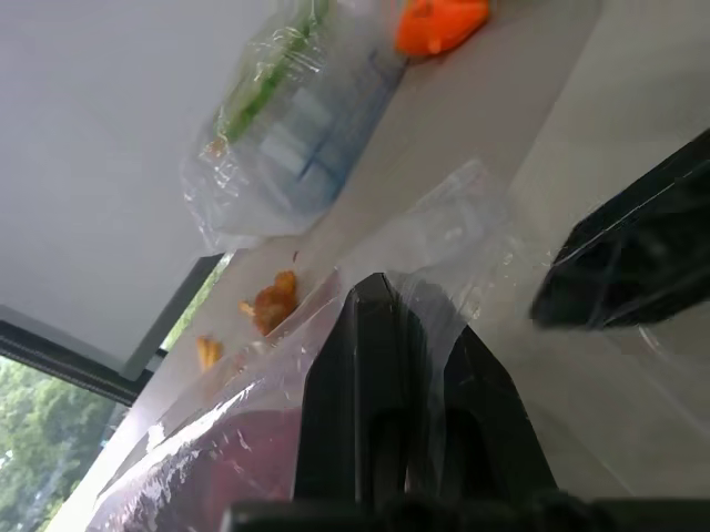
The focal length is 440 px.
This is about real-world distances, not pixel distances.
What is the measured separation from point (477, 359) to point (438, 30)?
34.5 centimetres

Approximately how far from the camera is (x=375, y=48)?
1.199 ft

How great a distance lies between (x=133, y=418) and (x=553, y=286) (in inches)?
25.24

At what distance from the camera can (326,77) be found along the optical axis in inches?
13.65

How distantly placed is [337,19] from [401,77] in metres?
0.082

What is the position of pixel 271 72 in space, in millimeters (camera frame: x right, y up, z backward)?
(-65, 153, -342)

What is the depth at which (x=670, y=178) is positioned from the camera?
0.080m

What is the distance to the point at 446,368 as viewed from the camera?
0.069 meters

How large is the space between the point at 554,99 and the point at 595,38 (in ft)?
0.138

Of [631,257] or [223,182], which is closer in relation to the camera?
[631,257]

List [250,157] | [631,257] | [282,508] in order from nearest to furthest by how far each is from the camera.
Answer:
[282,508]
[631,257]
[250,157]

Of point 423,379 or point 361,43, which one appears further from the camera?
point 361,43

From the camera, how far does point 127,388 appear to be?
77.7cm

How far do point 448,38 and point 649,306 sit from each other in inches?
12.73

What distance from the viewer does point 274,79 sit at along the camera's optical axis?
34.0 cm

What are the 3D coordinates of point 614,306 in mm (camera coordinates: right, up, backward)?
(50, -7, -83)

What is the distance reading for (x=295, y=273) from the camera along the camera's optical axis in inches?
14.77

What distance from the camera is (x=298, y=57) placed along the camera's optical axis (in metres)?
0.339

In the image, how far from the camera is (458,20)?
332 millimetres

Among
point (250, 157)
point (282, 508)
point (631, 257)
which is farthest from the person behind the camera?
point (250, 157)

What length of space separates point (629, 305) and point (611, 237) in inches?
0.52

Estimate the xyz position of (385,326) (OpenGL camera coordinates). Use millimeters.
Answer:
(5, -10, -72)

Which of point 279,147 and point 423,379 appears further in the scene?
point 279,147
